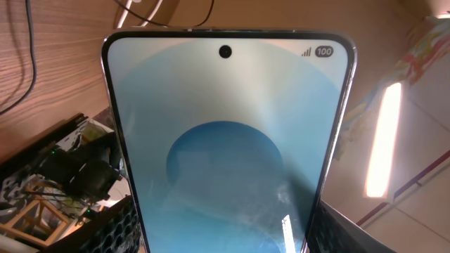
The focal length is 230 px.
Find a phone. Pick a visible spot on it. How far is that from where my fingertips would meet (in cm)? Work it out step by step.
Where the fingertips would meet: pixel (223, 207), depth ≈ 9.5 cm
Phone: pixel (228, 97), depth ≈ 6.7 cm
Ahead = object depth − fingertip depth = 6.7 − 9.5 = -2.8 cm
Right of the fingertips ≈ 0.2 cm
Down from the fingertips ≈ -4.3 cm
Distance = √(ahead² + right² + down²) = √((-2.8)² + 0.2² + (-4.3)²) = 5.1 cm
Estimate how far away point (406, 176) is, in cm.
285.3
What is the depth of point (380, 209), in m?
2.90
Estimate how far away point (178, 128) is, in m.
0.07
